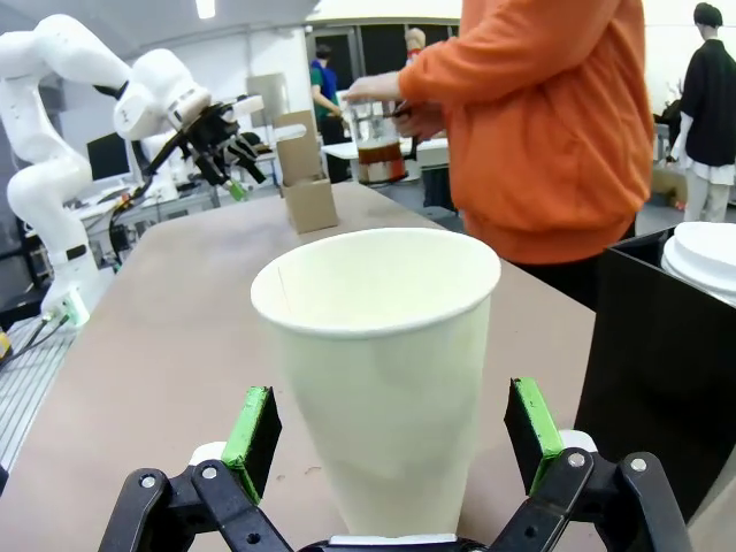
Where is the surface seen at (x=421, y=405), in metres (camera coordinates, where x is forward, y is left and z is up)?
(0.127, -0.017, -0.038)

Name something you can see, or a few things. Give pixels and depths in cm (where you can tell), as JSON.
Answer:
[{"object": "cup", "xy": [378, 344], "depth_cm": 11.4}, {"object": "drink", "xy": [378, 158]}]

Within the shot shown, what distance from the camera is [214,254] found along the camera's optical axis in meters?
0.731

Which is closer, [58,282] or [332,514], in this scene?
[332,514]

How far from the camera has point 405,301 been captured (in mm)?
184

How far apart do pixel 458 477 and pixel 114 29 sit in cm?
578.3

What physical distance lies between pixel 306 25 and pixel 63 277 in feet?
20.724

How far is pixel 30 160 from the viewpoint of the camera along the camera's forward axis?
2.296ft

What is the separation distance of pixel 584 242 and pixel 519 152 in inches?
6.40

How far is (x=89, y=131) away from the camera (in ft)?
16.174

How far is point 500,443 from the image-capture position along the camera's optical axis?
263mm

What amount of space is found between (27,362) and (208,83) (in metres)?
5.977

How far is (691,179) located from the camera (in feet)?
6.107

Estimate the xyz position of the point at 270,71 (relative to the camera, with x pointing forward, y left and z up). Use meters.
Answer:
(5.735, 1.487, 3.277)

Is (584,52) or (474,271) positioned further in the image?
(584,52)

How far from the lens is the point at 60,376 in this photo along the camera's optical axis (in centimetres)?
40.0

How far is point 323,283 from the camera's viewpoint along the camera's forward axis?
17.8 centimetres

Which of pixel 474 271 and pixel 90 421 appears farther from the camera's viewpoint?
pixel 90 421
